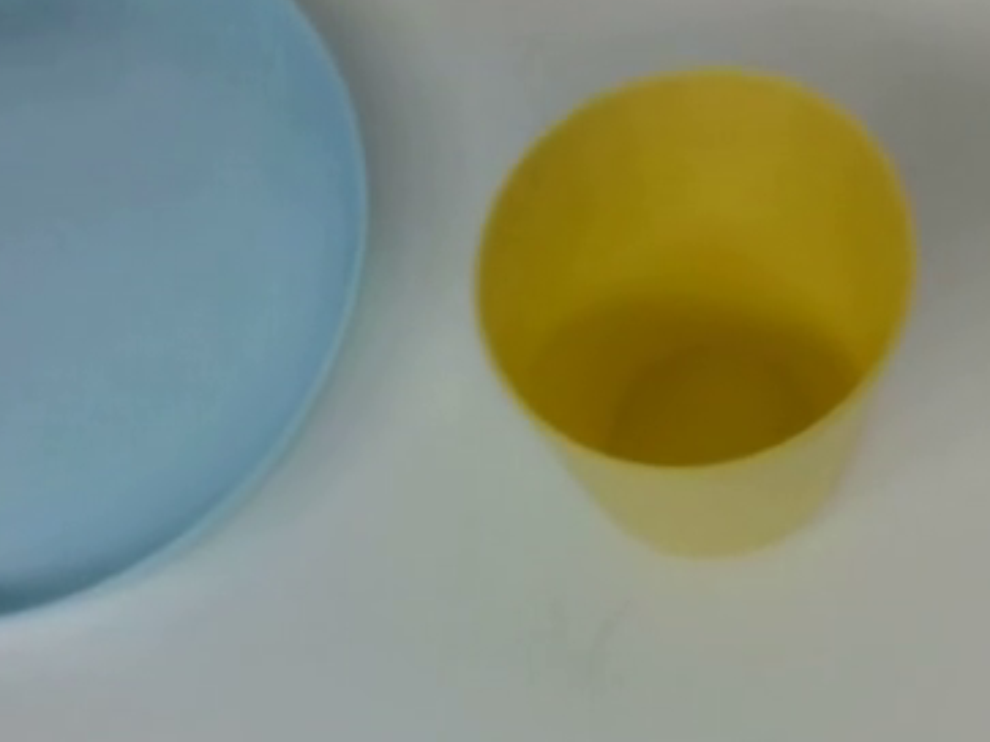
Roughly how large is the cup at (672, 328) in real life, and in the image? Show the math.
Actual size: about 8.5 cm
Opposite edges: (601, 503), (774, 78)
Size in pixels = sqrt((774 - 601)^2 + (503 - 78)^2) = 459 px
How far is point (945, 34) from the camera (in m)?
0.395
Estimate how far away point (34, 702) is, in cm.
39.5
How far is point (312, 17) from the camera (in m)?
0.431
